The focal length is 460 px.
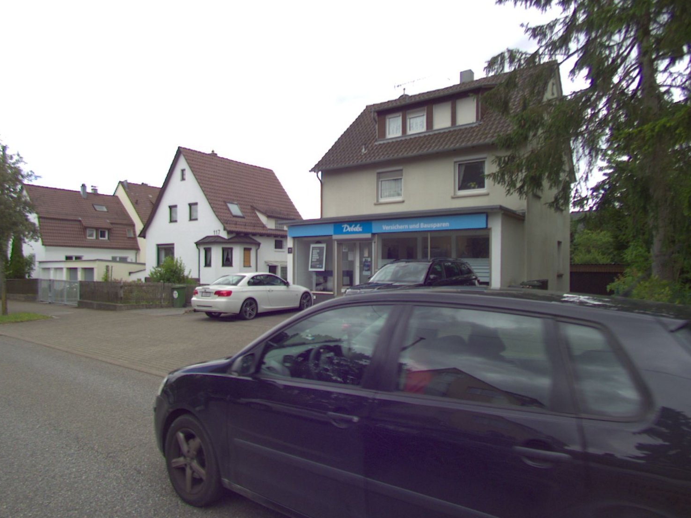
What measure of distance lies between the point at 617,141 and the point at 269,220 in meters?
24.4

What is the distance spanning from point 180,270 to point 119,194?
3791 centimetres

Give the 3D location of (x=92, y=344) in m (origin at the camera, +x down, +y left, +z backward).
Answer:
(1.85, 5.61, -9.90)

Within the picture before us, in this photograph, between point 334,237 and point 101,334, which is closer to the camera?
point 101,334

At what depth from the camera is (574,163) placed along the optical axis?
1237 cm

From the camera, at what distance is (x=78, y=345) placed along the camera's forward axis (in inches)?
390

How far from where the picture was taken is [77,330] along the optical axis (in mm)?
12310

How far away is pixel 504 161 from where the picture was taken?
551 inches

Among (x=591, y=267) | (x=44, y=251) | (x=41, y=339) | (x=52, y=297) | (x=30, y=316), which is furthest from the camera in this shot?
(x=44, y=251)

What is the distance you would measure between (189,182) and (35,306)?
12.3 meters

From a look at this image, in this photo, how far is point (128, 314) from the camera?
53.1 ft

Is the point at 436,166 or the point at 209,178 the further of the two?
the point at 209,178

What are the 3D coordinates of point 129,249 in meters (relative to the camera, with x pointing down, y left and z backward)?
(-1.01, 23.35, -48.48)

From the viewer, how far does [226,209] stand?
29701mm

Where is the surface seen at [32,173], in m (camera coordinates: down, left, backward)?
(-3.11, 11.56, -16.35)

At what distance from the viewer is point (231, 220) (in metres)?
29.3

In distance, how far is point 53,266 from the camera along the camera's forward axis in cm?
3747

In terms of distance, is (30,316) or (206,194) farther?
(206,194)

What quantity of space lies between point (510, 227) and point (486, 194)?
2.25 metres

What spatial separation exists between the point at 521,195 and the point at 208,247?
65.9 feet

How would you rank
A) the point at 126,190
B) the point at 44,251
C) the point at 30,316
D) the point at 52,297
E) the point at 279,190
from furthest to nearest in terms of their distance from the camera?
the point at 126,190 > the point at 44,251 > the point at 279,190 > the point at 52,297 > the point at 30,316

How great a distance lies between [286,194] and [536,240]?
78.1ft

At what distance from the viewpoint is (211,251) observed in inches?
1116
